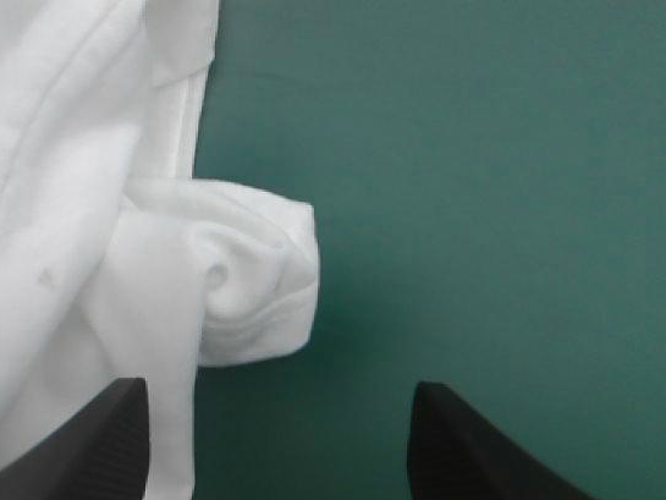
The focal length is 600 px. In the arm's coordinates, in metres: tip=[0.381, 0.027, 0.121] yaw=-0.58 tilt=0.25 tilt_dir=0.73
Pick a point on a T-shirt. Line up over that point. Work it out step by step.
T-shirt: pixel (251, 275)
Going straight down, the gripper lands at: (267, 363)
Offset right in the picture ≈ -0.005 m
Offset up in the picture ≈ 0.026 m
Picture right, in the arm's axes = (cos(yaw), sin(yaw)) = (cos(-0.58), sin(-0.58)) = (0.836, -0.548)
Picture up, in the arm's axes = (-sin(yaw), cos(yaw)) = (0.548, 0.836)
Move = offset right × picture right + offset up × picture up = -0.005 × (0.836, -0.548) + 0.026 × (0.548, 0.836) = (0.010, 0.024) m
Target = tip + move = (0.381, 0.027) + (0.010, 0.024) = (0.391, 0.051) m
Length of the move = √(0.010² + 0.024²) = 0.026 m
Lined up already (within 0.02 m)? 0.026 ≥ 0.02, so no
